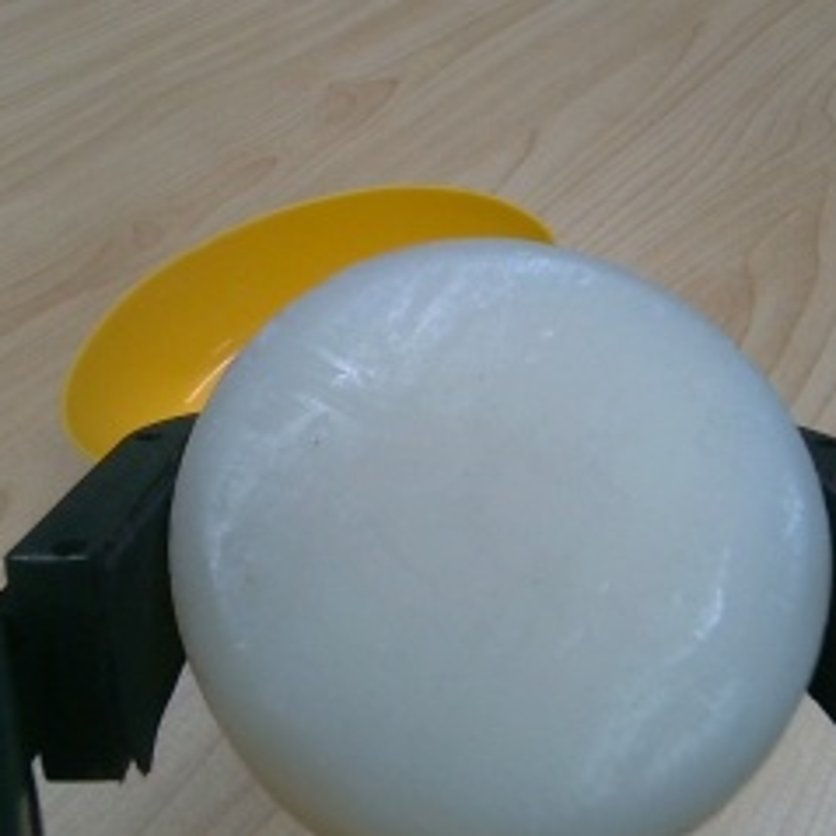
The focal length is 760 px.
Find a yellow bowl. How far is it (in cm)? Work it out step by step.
Position in the image: (173, 330)
Endpoints: (64, 392), (473, 193)
Apparent span = √((473 - 64)² + (392 - 193)²) = 455 px
Real span ≈ 11.5 cm
Depth = focal length · real span / apparent span = 760 · 11.5 / 455 = 19.2 cm
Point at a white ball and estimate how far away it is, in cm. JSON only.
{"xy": [505, 550], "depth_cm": 6.7}
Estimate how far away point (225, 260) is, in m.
0.20
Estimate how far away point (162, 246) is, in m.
0.27
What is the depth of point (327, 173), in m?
0.29
